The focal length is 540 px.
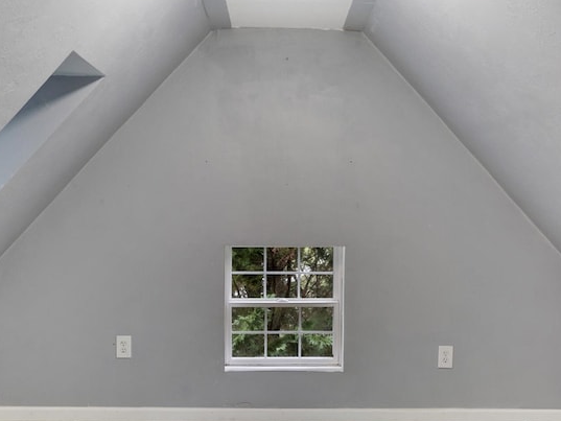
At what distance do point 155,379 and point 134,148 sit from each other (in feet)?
4.36

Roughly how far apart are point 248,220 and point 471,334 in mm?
1444

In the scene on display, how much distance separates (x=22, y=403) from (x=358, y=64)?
107 inches

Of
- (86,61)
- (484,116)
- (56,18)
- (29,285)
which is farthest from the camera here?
(29,285)

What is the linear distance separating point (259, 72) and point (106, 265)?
4.63 feet

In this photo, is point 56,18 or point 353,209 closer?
point 56,18

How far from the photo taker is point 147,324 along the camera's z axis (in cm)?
311

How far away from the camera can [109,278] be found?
10.2 feet

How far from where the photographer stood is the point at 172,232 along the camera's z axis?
311 centimetres

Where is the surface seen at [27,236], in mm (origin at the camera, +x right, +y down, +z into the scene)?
(-1438, 149, 3072)

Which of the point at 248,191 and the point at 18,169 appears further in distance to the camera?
the point at 248,191

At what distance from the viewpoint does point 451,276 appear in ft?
10.3

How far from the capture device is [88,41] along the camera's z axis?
6.31 feet

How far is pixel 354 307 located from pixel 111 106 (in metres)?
1.72

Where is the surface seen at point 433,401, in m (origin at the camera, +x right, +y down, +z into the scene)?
(0.88, 1.10, 3.14)

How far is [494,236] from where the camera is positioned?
315 centimetres

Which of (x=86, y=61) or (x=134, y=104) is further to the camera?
(x=134, y=104)

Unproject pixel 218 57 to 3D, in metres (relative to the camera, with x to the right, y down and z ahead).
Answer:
(-0.35, -0.87, 3.10)

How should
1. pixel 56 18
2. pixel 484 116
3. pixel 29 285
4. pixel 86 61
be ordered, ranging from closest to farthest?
1. pixel 56 18
2. pixel 86 61
3. pixel 484 116
4. pixel 29 285

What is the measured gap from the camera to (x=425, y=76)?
284 centimetres

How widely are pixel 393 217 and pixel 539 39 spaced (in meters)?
1.48

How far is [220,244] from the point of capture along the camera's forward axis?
3.12m

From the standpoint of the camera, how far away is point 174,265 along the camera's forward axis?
3118mm
